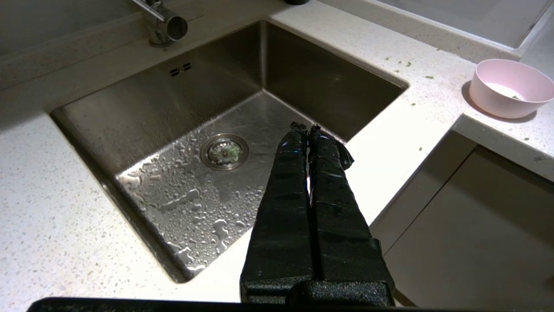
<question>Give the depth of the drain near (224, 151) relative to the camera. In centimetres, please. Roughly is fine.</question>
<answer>Approximately 68 centimetres.</answer>
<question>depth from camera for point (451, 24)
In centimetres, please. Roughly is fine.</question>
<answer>57 centimetres, roughly.</answer>
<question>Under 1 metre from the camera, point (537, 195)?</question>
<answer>Yes.</answer>
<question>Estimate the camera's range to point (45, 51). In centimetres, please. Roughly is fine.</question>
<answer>I'd say 49 centimetres.</answer>
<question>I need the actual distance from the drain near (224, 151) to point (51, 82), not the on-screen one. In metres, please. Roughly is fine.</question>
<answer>approx 0.35 metres</answer>
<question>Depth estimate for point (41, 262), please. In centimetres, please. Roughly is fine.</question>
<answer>It's roughly 30 centimetres from the lens.</answer>
